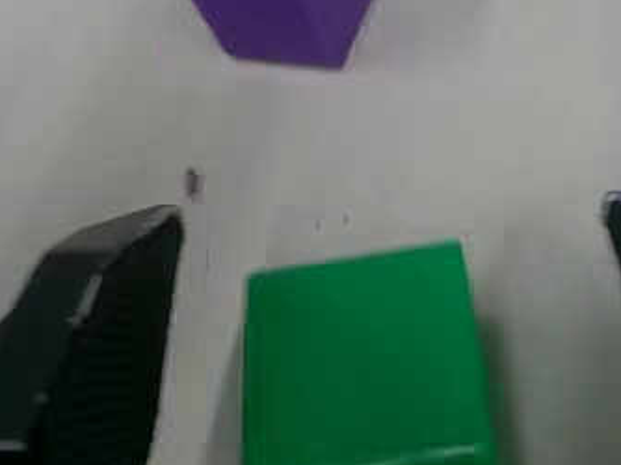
**Question:** Give me the range from the camera to pixel column 469, row 263. Use a full sentence.
**Answer:** In this image, the depth of pixel column 469, row 263 is roughly 122 millimeters.

**Question:** Give me the range from the camera to the green block at column 367, row 371. Use a full sentence.
**Answer:** In this image, the depth of the green block at column 367, row 371 is roughly 92 millimeters.

**Question:** Give me the range from the camera to pixel column 272, row 311. Use a full sentence.
**Answer:** In this image, the depth of pixel column 272, row 311 is roughly 100 millimeters.

